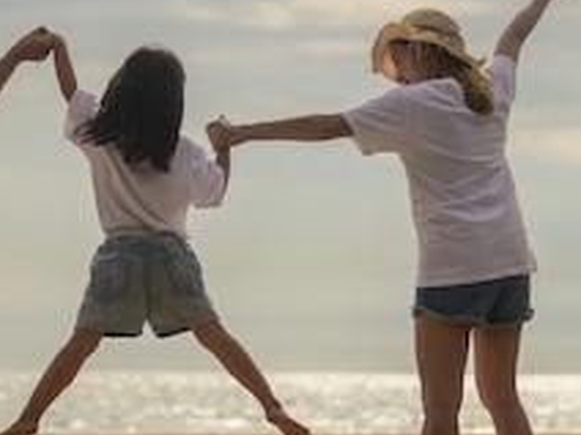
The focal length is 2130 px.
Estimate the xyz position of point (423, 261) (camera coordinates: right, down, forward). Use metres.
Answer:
(0.53, 0.18, 8.66)

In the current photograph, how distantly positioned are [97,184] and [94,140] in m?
0.37

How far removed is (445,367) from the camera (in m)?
8.58

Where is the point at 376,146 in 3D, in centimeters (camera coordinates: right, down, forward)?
(34, -28, 850)

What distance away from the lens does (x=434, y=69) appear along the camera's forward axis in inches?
345

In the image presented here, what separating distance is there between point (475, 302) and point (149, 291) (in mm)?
1533

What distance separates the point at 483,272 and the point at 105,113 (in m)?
1.76

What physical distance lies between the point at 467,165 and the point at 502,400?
0.98 metres

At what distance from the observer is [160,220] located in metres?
9.30

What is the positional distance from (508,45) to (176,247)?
1.67 metres

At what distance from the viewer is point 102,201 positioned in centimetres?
937

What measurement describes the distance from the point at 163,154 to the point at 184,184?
24 cm

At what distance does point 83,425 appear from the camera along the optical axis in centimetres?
6793

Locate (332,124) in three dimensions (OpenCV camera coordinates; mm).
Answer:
(164, -361, 8284)

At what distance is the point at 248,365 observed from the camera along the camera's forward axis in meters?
9.67

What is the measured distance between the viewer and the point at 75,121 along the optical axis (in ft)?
30.2

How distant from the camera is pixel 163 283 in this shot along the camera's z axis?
9254mm

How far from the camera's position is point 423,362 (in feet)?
28.3
